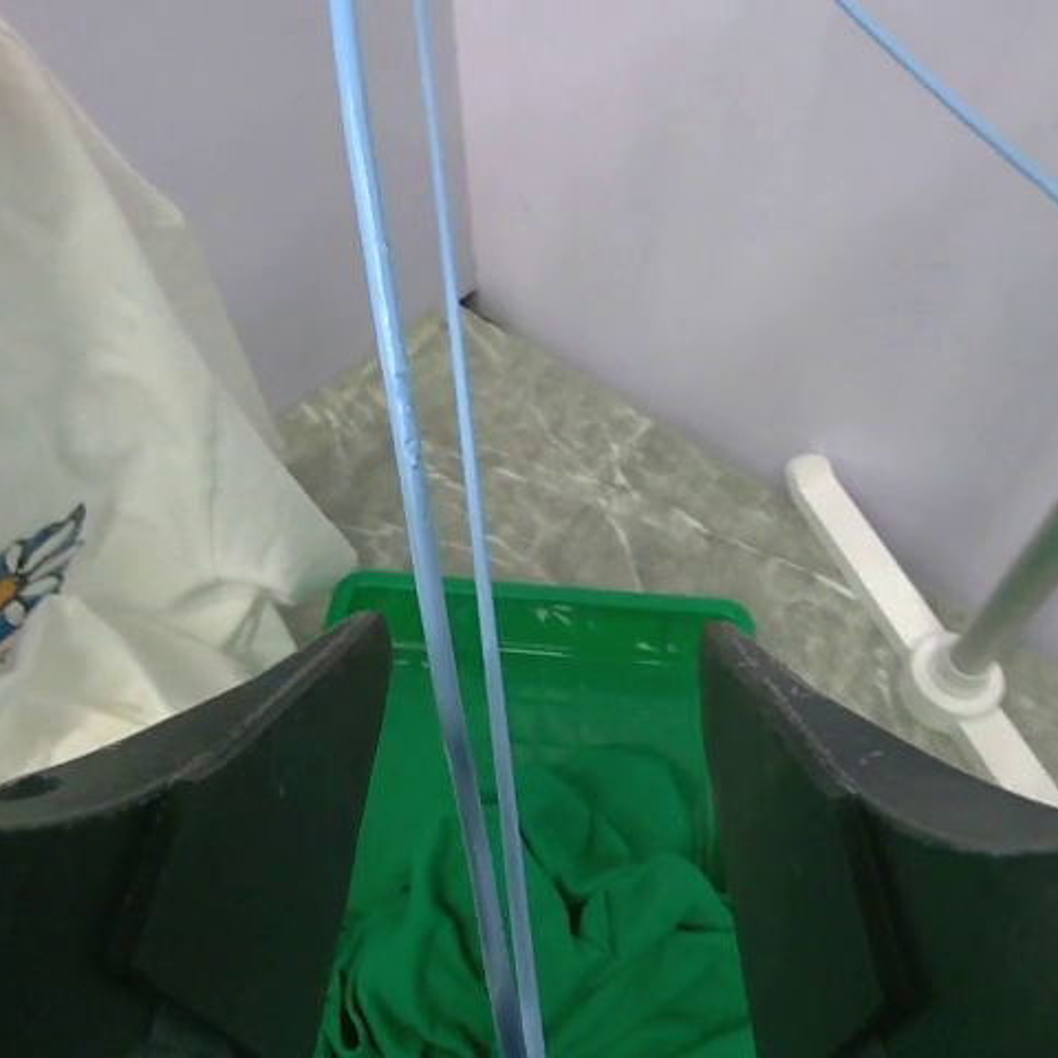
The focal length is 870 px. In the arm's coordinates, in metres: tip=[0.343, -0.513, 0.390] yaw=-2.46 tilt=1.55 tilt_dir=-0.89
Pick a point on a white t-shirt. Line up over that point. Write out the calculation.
White t-shirt: at (29, 439)
Spot straight below the gripper: (536, 962)
Gap right in the image ≈ -0.200 m
Gap up in the image ≈ 0.150 m
Image right, in the arm's axes = (cos(yaw), sin(yaw)) = (cos(-2.46), sin(-2.46)) = (-0.777, -0.630)
Image up, in the arm's axes = (-sin(yaw), cos(yaw)) = (0.630, -0.777)
Move = gap right · image right + gap up · image up = -0.200 · (-0.777, -0.630) + 0.150 · (0.630, -0.777) = (0.250, 0.009) m
New position = tip + move = (0.343, -0.513) + (0.250, 0.009) = (0.593, -0.504) m
Distance to move = √(0.250² + 0.009²) = 0.250 m
Lined up before the move (within 0.02 m)? 0.250 ≥ 0.02, so no
